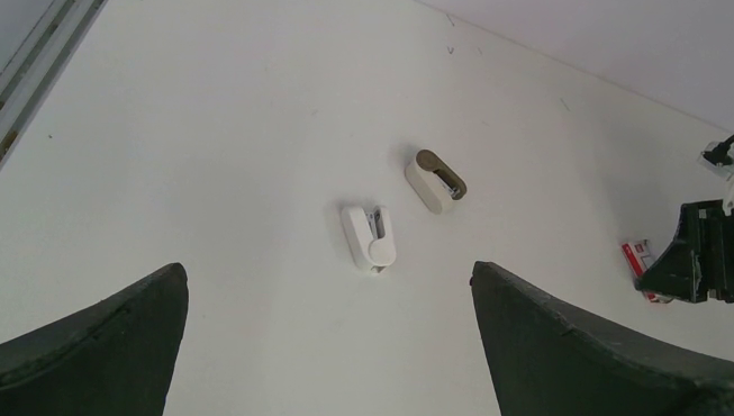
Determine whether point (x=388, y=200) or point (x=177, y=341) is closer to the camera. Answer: point (x=177, y=341)
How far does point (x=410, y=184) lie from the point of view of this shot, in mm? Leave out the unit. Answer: 519
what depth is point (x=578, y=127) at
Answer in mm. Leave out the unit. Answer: 672
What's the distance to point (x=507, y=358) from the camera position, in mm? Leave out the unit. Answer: 122
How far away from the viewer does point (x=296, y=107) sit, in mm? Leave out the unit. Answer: 511
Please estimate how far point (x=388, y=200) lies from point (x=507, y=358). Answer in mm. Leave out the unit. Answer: 380
